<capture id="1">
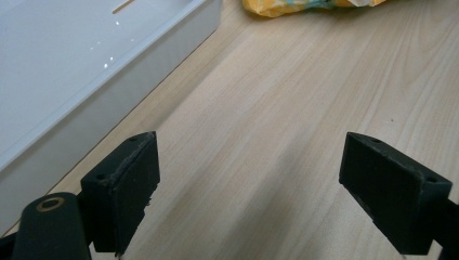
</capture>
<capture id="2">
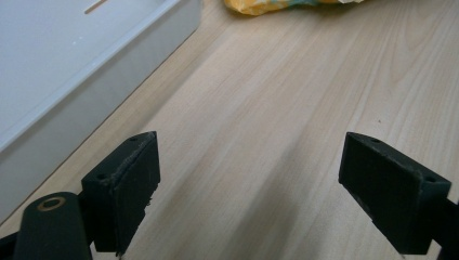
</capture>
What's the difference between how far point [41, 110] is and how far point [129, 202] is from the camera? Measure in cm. 2.2 cm
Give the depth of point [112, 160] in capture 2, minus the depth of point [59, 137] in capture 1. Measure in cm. -3.2 cm
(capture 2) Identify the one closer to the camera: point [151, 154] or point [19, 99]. point [151, 154]
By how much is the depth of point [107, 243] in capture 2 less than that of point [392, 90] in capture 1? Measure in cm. 9.6 cm
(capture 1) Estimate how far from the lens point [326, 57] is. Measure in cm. 17.0 cm
